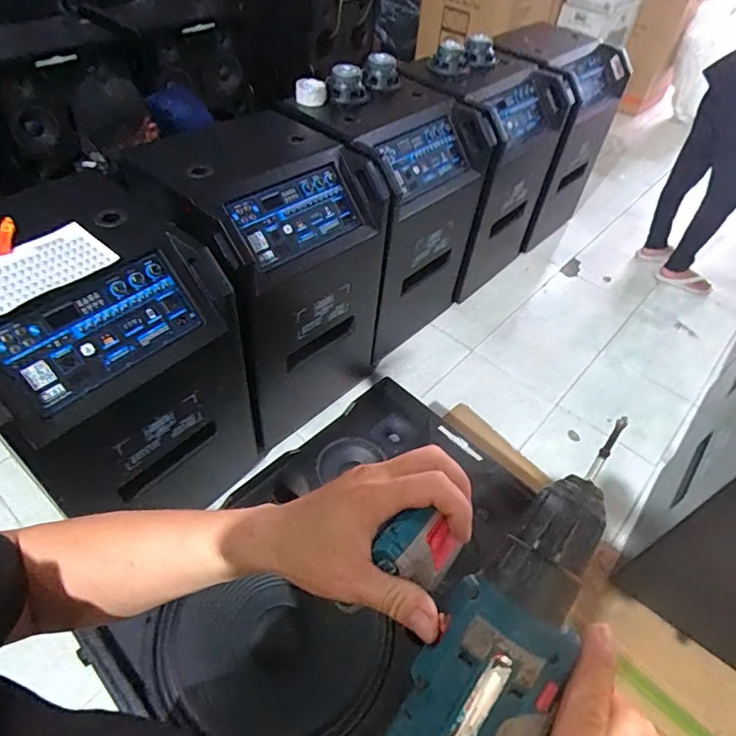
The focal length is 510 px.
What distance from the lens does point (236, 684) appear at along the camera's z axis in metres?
0.888

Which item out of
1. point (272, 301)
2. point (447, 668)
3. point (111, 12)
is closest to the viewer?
point (447, 668)

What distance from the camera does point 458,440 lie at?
3.924ft

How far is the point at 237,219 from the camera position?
1266 mm

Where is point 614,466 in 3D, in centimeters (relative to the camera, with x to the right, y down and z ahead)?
(92.6, 37.1, 192.2)

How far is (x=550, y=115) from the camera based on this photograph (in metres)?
2.063

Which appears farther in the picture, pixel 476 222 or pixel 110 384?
pixel 476 222

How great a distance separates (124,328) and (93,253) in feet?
0.524

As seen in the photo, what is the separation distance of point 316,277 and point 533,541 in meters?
1.217

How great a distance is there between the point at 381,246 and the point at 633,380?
3.998 ft

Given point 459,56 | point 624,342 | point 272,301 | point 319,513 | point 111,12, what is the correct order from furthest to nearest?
point 624,342, point 459,56, point 111,12, point 272,301, point 319,513

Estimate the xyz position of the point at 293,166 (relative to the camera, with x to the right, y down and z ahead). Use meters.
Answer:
(-0.204, -0.550, 1.400)

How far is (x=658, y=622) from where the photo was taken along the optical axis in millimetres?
1473

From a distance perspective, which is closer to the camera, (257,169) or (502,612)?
(502,612)

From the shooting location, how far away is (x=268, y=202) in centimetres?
134.7

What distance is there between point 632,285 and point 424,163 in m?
1.477

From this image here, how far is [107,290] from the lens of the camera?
1042mm

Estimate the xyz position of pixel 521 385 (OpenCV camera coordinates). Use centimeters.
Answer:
(61.3, 6.9, 203.9)

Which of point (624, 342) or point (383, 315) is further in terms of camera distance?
point (624, 342)

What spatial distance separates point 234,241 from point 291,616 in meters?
0.853

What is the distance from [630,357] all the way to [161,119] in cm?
195.0

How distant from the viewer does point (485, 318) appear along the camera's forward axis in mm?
2292

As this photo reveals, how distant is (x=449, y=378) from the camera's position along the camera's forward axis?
2.015 meters
